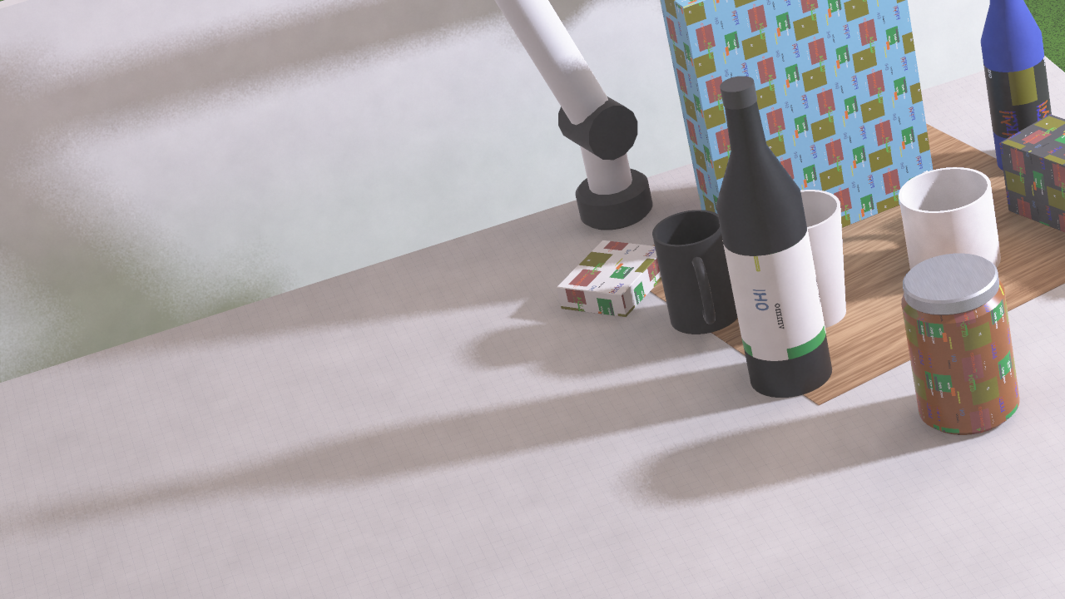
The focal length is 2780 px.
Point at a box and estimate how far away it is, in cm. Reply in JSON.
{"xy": [611, 279], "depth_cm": 272.0}
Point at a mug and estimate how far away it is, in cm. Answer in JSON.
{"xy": [695, 272], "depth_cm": 261.2}
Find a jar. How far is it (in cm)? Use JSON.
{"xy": [959, 344], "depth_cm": 235.8}
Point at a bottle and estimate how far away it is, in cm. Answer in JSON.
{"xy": [769, 257], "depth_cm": 244.6}
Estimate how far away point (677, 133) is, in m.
3.116
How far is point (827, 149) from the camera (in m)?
2.722
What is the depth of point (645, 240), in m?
2.829
